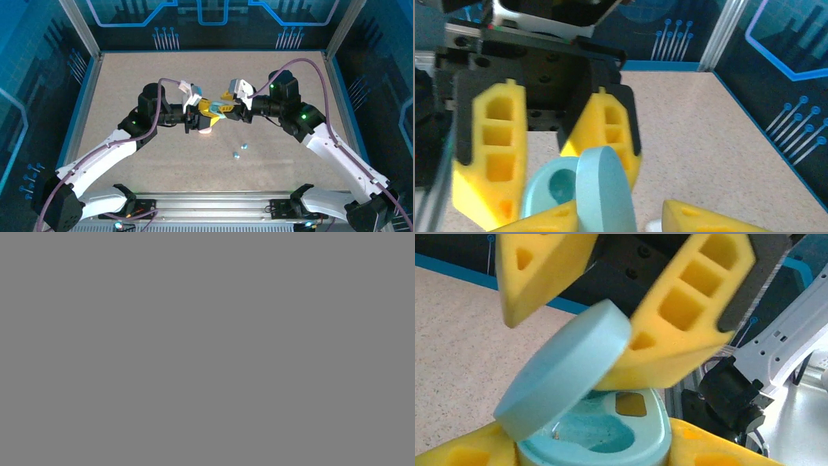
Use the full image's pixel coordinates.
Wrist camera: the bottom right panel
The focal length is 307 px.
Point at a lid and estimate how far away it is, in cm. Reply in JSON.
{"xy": [563, 369], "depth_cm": 5.9}
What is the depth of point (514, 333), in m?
0.596
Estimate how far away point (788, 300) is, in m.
0.684
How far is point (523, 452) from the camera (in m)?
0.065
